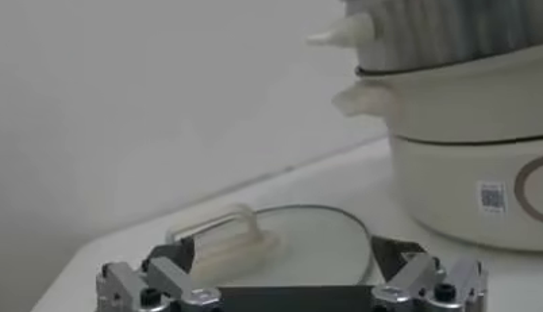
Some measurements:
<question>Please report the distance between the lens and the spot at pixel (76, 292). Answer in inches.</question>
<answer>About 21.2 in from the camera.</answer>
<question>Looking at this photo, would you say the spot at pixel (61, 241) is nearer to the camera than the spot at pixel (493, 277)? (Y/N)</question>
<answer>N</answer>
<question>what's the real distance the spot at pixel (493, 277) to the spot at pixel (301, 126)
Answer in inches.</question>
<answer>About 16.8 in.</answer>
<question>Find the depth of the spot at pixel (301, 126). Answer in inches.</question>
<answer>Maybe 27.7 in.</answer>
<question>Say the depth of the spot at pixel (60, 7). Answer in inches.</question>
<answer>It's roughly 24.8 in from the lens.</answer>
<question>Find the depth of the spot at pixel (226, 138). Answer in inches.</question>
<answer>I'd say 27.5 in.</answer>
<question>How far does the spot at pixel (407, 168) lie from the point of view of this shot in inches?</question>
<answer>I'd say 14.7 in.</answer>
